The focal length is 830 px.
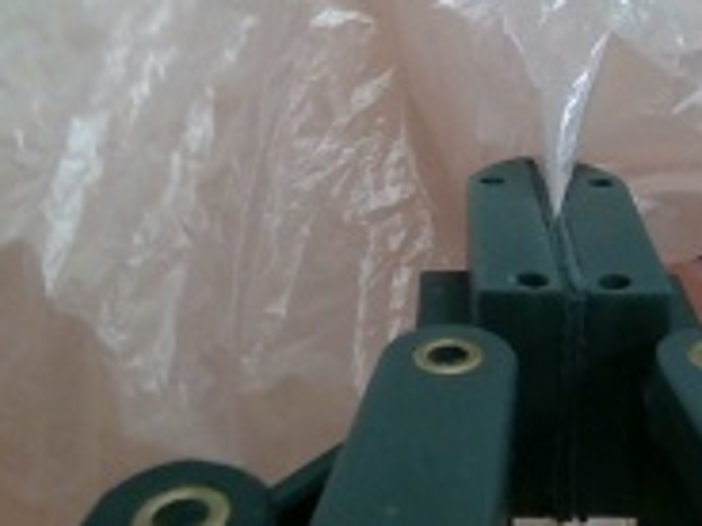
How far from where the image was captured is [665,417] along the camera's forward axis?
70 mm

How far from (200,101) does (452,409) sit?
0.127 m

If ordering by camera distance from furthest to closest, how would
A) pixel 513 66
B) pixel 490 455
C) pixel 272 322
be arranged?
pixel 272 322
pixel 513 66
pixel 490 455

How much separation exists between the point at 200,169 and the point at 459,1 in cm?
6.3

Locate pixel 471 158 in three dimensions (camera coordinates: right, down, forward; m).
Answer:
(0.022, -0.019, 0.150)

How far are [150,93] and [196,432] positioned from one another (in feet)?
0.235

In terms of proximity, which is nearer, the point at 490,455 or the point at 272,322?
the point at 490,455

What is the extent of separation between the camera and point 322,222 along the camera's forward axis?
169 millimetres

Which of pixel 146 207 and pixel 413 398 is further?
pixel 146 207

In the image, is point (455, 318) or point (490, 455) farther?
point (455, 318)

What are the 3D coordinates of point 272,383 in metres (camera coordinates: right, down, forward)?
(-0.015, 0.024, 0.170)

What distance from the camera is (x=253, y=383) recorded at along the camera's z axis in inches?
6.72

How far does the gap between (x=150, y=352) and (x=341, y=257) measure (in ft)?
0.142

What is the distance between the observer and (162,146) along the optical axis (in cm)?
18.0

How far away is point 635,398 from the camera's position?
8.5 centimetres

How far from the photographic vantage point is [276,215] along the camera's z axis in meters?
0.172

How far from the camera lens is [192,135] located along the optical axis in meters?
0.179

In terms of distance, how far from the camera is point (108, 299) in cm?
17.7

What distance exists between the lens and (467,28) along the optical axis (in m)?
0.158

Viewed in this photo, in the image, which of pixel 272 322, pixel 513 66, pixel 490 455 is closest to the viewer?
pixel 490 455

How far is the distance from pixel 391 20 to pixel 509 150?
1.84 inches

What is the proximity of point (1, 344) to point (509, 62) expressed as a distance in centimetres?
12.0

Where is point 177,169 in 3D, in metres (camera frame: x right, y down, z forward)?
(-0.035, -0.019, 0.178)
